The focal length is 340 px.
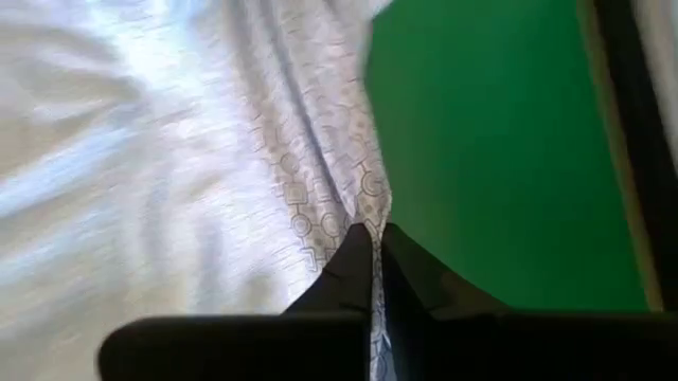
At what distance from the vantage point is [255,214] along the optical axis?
193 mm

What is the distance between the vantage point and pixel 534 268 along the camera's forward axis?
0.224 m

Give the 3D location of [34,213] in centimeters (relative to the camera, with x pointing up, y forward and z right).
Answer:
(-1.1, 18.0, -16.2)

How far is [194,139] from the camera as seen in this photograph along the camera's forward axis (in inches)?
7.67

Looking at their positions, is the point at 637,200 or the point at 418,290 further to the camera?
the point at 637,200

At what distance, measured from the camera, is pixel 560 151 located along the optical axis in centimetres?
24.0

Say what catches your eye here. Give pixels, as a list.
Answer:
- t-shirt [364,206]

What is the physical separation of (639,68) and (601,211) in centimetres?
11.4

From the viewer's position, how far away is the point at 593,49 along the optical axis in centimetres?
25.6

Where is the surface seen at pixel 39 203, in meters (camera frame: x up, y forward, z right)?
(-0.006, 0.181, -0.160)

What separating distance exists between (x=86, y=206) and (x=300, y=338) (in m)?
0.200

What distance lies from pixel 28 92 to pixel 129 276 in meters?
0.115

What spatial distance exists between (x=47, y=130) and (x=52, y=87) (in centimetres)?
2.5

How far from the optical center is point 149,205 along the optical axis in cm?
18.8

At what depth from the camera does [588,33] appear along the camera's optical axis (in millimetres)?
258

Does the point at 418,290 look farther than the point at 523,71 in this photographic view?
No

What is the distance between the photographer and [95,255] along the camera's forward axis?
0.595ft
